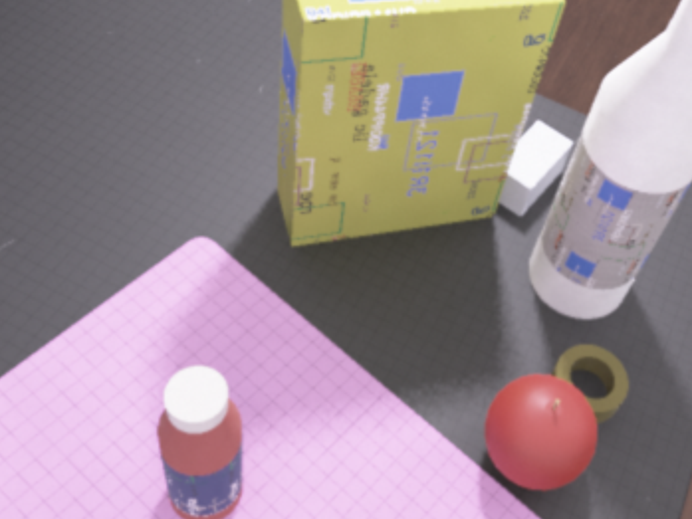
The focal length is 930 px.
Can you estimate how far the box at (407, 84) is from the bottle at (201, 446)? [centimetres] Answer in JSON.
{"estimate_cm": 24.4}
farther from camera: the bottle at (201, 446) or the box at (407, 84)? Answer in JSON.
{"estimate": "box"}
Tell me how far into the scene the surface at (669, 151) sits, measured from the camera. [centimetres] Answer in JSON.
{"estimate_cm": 51.5}
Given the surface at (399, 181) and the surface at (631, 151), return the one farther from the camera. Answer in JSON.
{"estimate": "surface at (399, 181)"}
